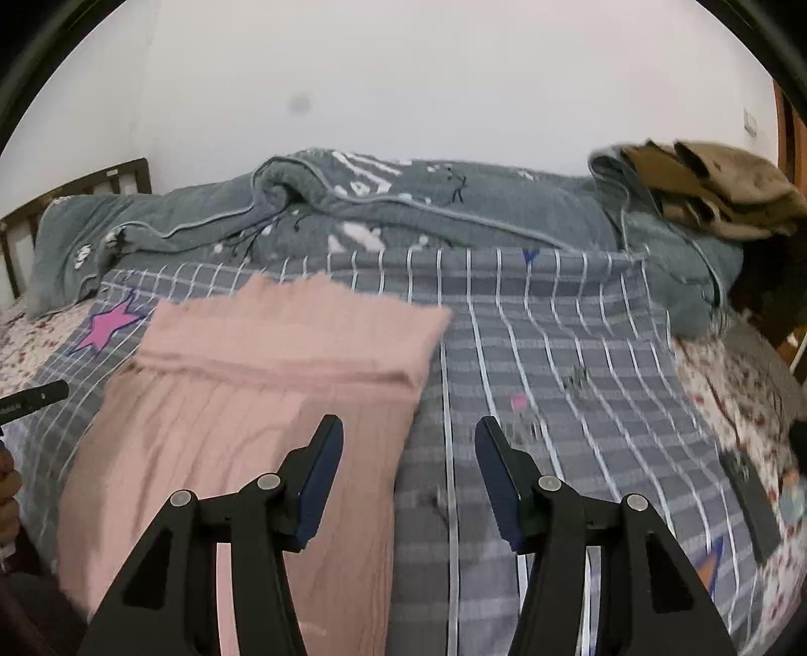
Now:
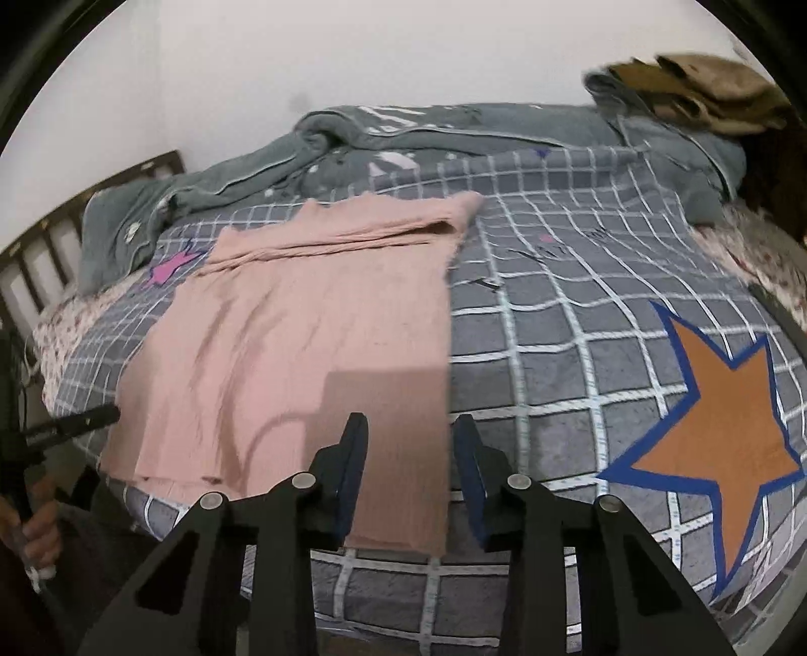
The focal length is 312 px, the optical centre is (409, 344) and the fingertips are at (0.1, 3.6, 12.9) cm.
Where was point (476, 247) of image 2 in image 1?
[434, 414]
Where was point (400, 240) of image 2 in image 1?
[347, 389]
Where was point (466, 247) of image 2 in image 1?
[422, 411]
